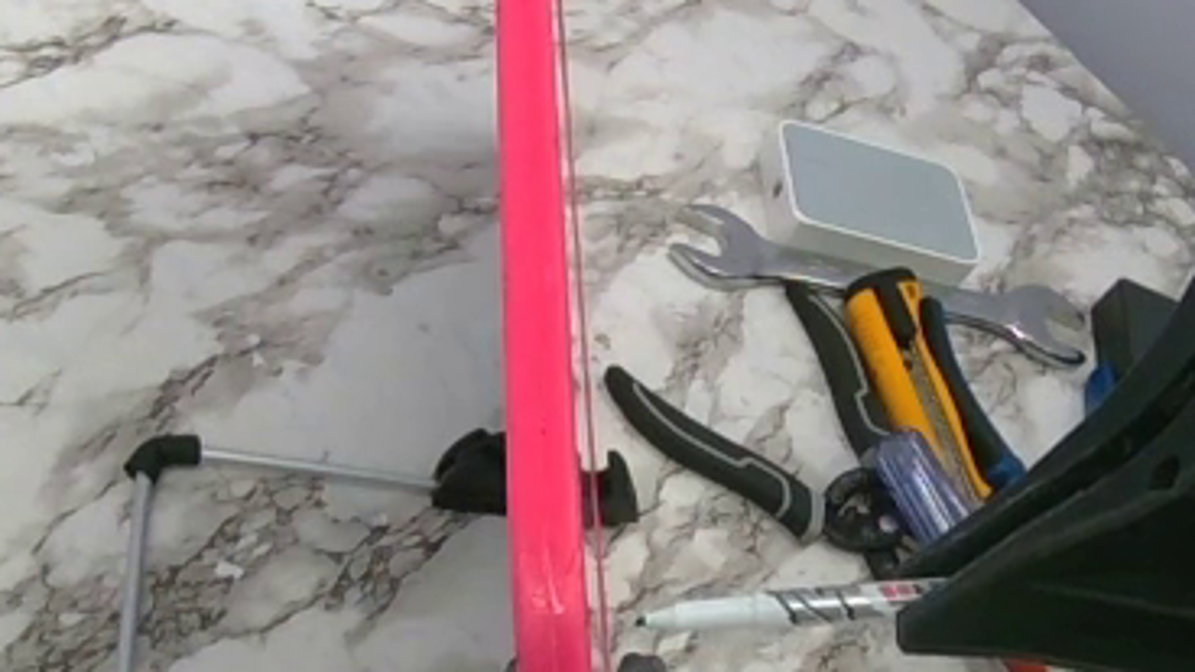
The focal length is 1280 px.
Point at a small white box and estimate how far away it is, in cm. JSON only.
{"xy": [849, 199], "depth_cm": 59.5}
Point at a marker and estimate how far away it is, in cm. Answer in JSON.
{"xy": [813, 605], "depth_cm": 33.1}
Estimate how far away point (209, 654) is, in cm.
39.0
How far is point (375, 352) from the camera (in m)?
0.47
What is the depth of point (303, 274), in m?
0.48
